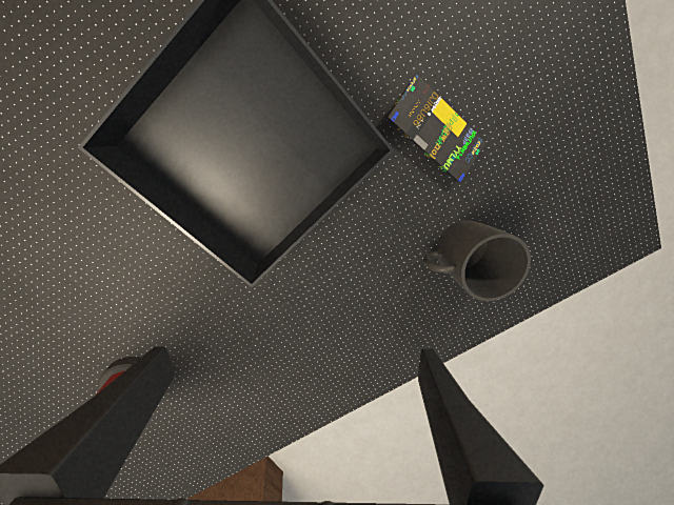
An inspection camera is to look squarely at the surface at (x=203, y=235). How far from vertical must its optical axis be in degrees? 90
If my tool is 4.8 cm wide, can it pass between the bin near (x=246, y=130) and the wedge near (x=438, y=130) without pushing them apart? Nope.
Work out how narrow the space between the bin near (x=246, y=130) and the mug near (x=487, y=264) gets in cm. 14.4
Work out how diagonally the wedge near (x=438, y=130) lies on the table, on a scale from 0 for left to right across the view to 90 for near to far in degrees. 38
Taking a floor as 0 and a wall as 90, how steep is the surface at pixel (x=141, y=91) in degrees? 90
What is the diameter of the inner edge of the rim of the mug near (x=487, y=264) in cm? 8.2
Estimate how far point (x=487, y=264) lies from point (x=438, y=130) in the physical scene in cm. 20.5
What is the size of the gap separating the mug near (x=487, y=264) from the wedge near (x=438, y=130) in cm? 5.8
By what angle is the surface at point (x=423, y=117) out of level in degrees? 16
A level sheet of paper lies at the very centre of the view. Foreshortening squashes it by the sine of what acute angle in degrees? 69
